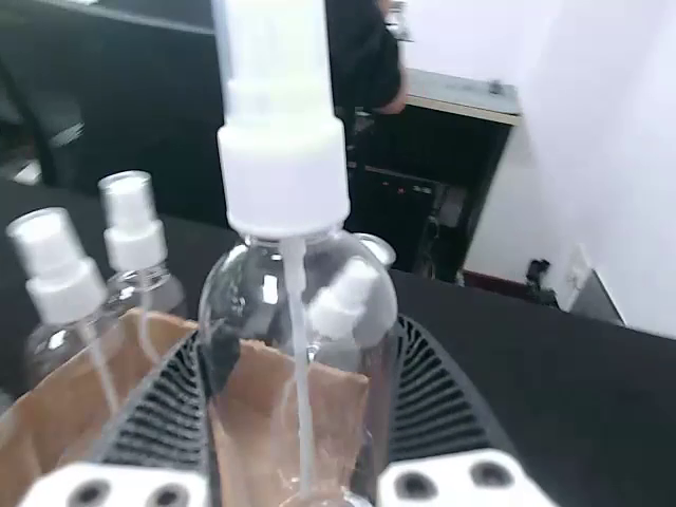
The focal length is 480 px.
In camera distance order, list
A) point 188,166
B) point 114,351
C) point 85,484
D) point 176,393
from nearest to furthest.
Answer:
point 85,484
point 176,393
point 114,351
point 188,166

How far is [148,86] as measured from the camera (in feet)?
1.928

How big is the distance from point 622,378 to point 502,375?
9.1 centimetres

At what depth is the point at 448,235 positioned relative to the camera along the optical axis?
1582 millimetres

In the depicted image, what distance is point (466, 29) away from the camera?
140.4cm

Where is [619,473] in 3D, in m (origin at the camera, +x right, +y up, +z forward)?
(0.167, -0.130, 0.277)

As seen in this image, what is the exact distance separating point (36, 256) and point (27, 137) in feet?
2.010

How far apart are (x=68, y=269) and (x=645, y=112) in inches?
47.52

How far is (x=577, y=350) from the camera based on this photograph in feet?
1.198

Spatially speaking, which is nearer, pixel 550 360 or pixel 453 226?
pixel 550 360

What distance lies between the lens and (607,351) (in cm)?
36.8

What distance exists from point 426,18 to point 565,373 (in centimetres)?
133.7

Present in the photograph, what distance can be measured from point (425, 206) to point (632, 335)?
1040 millimetres

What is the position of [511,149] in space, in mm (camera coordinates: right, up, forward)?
(545, 300, 1453)

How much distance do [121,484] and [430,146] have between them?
1448mm

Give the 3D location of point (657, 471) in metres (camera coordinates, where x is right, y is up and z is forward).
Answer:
(0.192, -0.131, 0.281)

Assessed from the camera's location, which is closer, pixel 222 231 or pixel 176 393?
pixel 176 393

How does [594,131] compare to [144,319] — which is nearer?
[144,319]

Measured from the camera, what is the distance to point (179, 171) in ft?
2.131

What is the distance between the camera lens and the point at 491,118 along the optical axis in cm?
126.7

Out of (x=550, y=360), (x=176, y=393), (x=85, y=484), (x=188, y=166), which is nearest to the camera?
(x=85, y=484)

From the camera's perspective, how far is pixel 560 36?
1286 mm

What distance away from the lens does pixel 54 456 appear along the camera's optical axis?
22.9cm
